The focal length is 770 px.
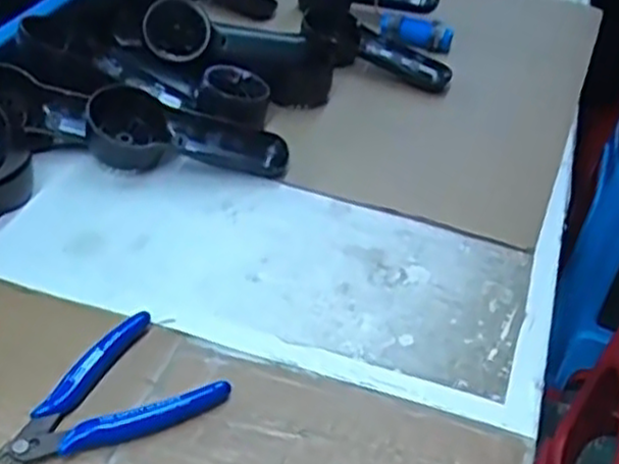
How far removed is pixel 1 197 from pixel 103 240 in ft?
0.257

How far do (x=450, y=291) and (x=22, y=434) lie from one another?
276 mm

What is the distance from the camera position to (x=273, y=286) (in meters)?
0.502

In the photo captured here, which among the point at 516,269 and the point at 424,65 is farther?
the point at 424,65

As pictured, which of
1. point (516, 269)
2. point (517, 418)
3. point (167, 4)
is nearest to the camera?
point (517, 418)

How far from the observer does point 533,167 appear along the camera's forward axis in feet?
2.541

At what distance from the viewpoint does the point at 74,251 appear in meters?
0.510

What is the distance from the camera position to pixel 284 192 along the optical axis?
1.911 feet

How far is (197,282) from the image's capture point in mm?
500

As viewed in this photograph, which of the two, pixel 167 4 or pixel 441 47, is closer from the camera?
pixel 167 4

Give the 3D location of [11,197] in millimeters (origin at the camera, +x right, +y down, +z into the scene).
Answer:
(-208, -24, 534)

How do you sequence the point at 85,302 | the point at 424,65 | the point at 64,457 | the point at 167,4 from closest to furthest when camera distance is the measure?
1. the point at 64,457
2. the point at 85,302
3. the point at 167,4
4. the point at 424,65

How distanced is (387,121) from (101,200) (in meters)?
0.330

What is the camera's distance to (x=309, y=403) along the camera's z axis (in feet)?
1.384

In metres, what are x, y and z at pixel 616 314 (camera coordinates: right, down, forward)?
(0.523, 0.141, 1.337)

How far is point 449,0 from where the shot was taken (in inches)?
35.53

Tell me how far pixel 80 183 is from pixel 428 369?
290 mm

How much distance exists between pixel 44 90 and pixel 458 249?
1.092ft

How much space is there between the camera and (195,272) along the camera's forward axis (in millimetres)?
508

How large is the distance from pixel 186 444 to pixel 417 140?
1.531ft

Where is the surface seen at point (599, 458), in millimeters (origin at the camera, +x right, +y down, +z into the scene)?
(482, 377, 1298)

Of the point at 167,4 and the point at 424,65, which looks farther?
the point at 424,65

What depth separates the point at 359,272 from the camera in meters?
0.515
